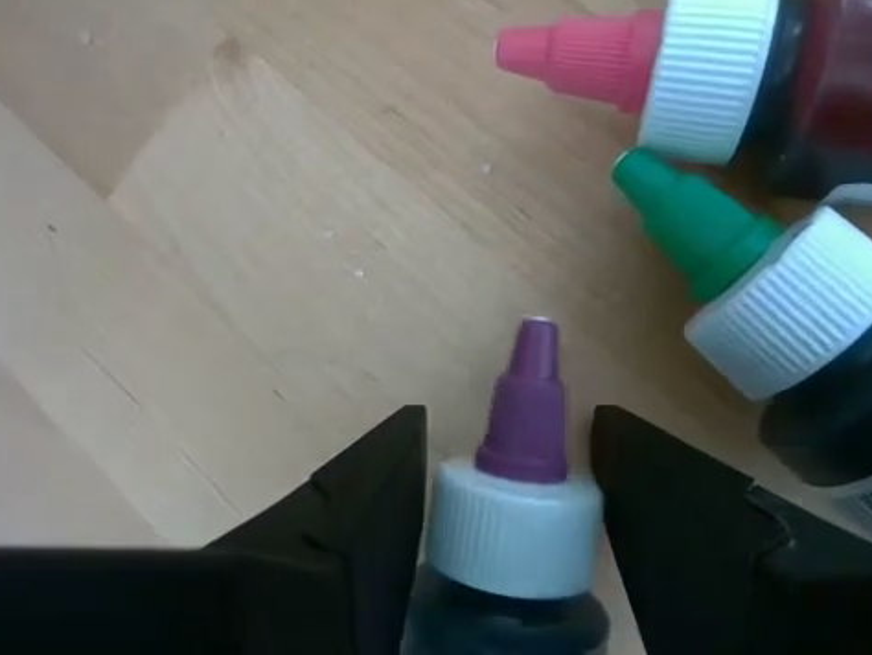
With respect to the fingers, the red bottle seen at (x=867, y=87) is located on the right.
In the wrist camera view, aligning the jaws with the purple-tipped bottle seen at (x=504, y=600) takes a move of 0.3 cm left and 1.1 cm down.
